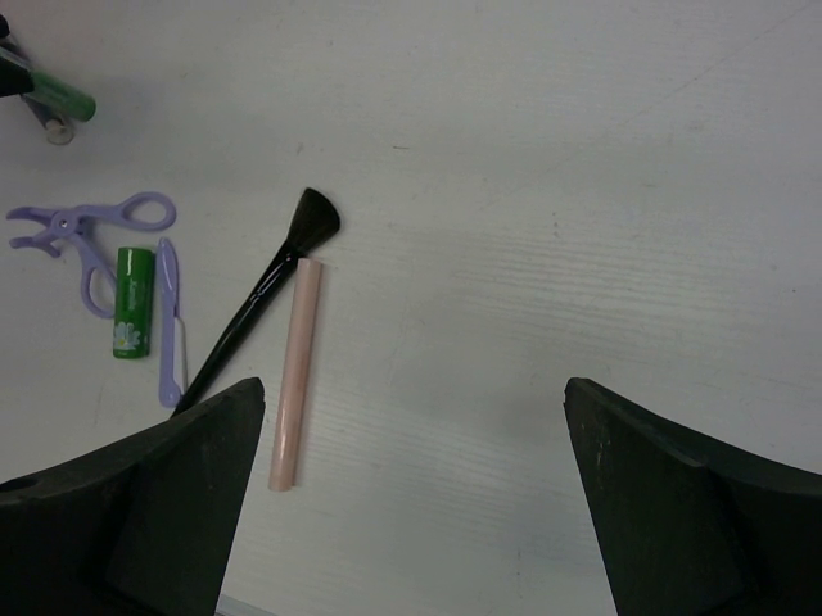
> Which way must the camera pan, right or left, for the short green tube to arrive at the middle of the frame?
left
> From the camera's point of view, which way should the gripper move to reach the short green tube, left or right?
left
